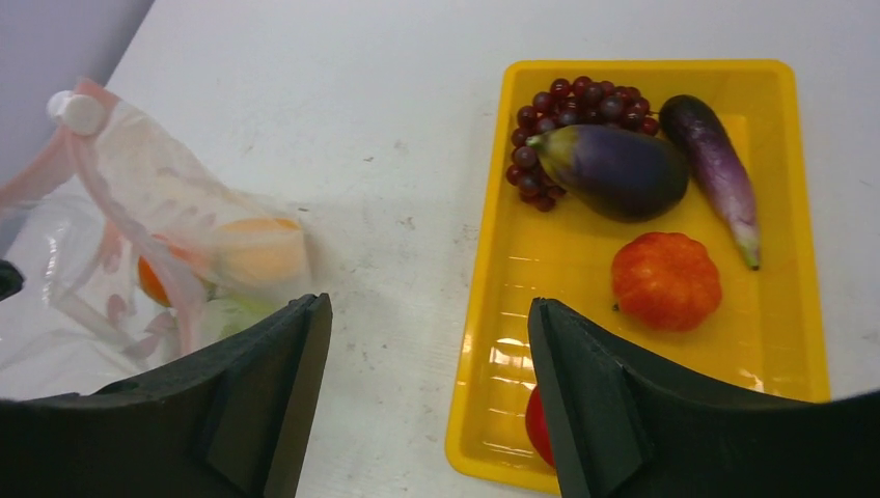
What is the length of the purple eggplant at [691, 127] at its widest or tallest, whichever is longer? It's 142mm long.
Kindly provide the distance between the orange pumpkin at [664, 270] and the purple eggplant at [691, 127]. It's about 153mm.
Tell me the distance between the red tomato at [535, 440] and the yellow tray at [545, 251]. Best guess: 173mm.
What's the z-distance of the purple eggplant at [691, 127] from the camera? 400mm from the camera.
